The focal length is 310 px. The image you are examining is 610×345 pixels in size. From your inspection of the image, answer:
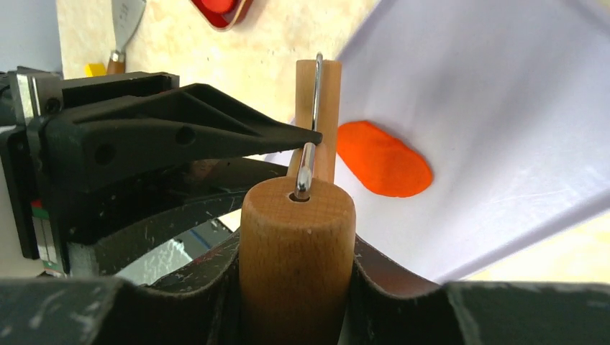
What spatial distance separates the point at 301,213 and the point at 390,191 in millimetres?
227

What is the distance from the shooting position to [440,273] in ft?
0.969

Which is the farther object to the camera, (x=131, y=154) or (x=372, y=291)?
(x=131, y=154)

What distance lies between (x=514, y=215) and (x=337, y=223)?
231 mm

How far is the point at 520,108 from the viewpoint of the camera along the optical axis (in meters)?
0.224

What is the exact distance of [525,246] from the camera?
24.7 centimetres

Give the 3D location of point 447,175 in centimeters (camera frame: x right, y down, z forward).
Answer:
(12.2, 0.1, 26.6)

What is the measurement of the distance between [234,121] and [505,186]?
0.702ft

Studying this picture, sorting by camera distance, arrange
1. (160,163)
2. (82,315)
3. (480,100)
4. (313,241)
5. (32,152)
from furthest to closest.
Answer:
(480,100) → (160,163) → (32,152) → (313,241) → (82,315)

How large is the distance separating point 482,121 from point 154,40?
0.441 meters

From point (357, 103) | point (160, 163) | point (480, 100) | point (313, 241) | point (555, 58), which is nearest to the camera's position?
point (313, 241)

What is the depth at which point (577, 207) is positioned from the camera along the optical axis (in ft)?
0.726

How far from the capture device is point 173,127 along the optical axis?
4.84 inches

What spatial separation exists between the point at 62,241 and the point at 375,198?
0.256m

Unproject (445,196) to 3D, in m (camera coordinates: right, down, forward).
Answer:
(0.123, 0.019, 0.272)

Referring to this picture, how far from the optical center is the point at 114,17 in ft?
1.587

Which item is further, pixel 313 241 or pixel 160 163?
pixel 160 163

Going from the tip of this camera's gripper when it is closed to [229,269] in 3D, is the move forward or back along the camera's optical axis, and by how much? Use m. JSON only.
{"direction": "back", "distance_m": 0.069}

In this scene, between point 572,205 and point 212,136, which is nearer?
point 212,136

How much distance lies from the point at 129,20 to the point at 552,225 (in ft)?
1.891

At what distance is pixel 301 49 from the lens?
31.5 cm

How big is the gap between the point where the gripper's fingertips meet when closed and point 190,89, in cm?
8.9

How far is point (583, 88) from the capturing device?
0.663 ft

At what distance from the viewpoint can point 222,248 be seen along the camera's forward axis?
100 millimetres

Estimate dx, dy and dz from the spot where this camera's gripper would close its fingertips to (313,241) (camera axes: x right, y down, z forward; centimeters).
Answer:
(0.6, -0.4, -7.3)

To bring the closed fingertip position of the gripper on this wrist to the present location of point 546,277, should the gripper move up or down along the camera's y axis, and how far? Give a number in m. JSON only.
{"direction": "down", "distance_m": 0.061}

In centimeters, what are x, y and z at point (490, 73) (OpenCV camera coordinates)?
(13.8, -7.5, 22.8)
